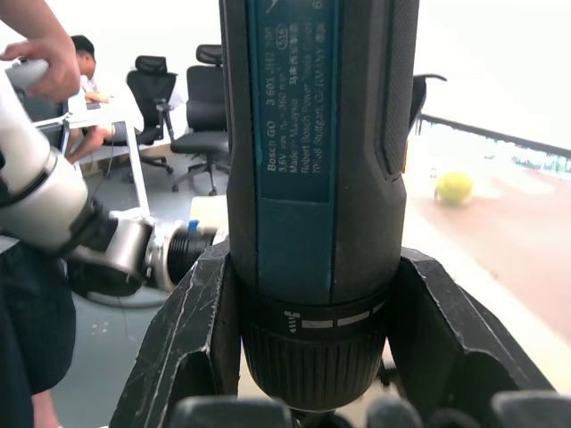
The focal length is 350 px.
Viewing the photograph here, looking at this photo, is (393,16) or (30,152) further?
(30,152)

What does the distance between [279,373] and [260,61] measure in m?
0.068

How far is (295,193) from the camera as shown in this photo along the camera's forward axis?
64 mm

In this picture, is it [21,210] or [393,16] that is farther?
[21,210]

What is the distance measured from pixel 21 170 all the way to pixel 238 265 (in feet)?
0.785

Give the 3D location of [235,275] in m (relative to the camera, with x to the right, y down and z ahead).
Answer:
(-0.012, 0.015, 0.080)

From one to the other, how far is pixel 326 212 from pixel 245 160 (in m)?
0.018

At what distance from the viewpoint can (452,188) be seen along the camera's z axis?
2.003ft

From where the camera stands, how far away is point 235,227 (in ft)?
0.243

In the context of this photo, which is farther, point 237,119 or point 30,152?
point 30,152

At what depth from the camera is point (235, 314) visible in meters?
0.079

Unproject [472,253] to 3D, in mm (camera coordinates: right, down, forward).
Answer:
(256, 61, 481)

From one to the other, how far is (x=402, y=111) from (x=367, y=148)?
1.0 cm

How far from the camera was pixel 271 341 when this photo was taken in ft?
0.256

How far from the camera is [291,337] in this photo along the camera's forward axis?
0.075 meters

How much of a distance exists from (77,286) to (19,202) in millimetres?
89

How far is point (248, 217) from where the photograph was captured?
7.0 centimetres

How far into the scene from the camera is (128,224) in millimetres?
305

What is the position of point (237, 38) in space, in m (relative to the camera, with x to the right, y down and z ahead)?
(-0.009, -0.030, 0.061)

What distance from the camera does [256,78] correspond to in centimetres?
6.1
